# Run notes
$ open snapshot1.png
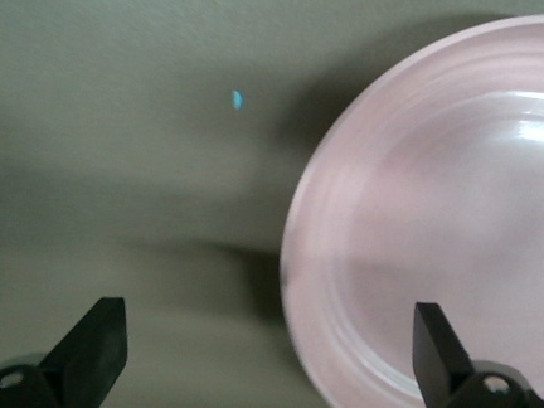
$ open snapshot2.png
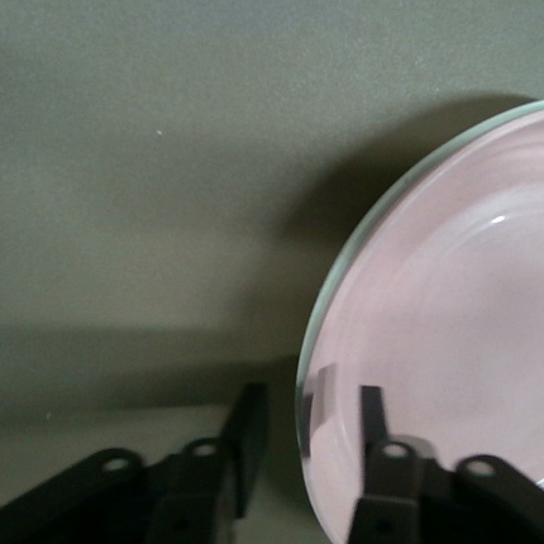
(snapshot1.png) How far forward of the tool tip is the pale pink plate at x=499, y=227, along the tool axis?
52 mm.
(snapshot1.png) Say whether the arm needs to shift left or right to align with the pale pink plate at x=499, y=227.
Right.
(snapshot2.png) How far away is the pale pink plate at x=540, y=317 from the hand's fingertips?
94 mm.
